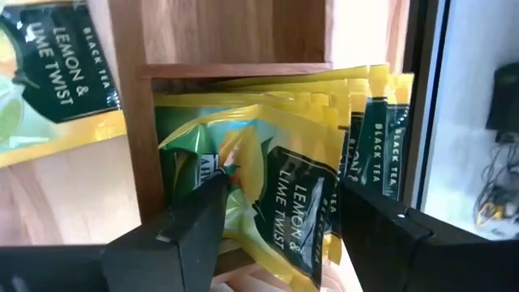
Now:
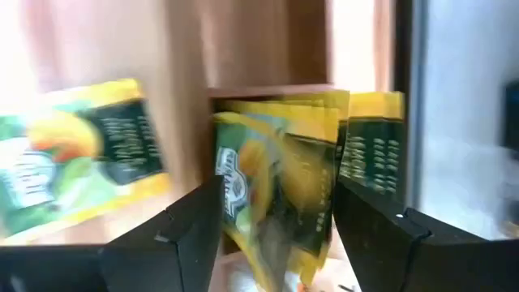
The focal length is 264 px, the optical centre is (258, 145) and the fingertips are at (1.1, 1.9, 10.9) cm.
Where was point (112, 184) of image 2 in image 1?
[46, 119]
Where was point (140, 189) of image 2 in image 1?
[84, 130]
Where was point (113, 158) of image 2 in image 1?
[48, 84]
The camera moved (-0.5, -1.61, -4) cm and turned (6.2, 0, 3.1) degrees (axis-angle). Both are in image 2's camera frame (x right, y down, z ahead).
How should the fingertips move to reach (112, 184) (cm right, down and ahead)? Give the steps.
In image 1: (46, 119)
Lens distortion: small
Corrected for the turn = (46, 119) rotated by (-6.2, 0, -3.1) degrees = (46, 159)
Parallax in x = 46 - 112 = -66 px
Pixels from centre = 46 - 258 = -212 px
Depth = (focal length * move right - pixels from centre * move ahead) / parallax = (264 * (-0.5) - (-212) * (-4)) / (-66) = (-132 - 848) / (-66) = -980 / (-66) = 14.8 cm
Right of the camera = (x - centre x) * depth / focal length = (112 - 258) * 14.8 / 264 = -8.2 cm
Down from the camera = (y - centre y) * depth / focal length = (184 - 145) * 14.8 / 264 = 2.2 cm
Offset = (right, down, depth) - fingertips = (-8.2, 2.2, 14.8) - (1.1, 1.9, 10.9) = (-9.3, 0.3, 3.9) cm
Between the fingers? no
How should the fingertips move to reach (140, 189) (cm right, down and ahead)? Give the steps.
In image 1: (84, 130)
Lens distortion: small
Corrected for the turn = (84, 130) rotated by (-6.2, 0, -3.1) degrees = (84, 168)
Parallax in x = 84 - 140 = -56 px
Pixels from centre = 84 - 258 = -174 px
Depth = (focal length * move right - pixels from centre * move ahead) / parallax = (264 * (-0.5) - (-174) * (-4)) / (-56) = (-132 - 696) / (-56) = -828 / (-56) = 14.8 cm
Right of the camera = (x - centre x) * depth / focal length = (140 - 258) * 14.8 / 264 = -6.6 cm
Down from the camera = (y - centre y) * depth / focal length = (189 - 145) * 14.8 / 264 = 2.5 cm
Offset = (right, down, depth) - fingertips = (-6.6, 2.5, 14.8) - (1.1, 1.9, 10.9) = (-7.7, 0.6, 3.9) cm
Between the fingers? no
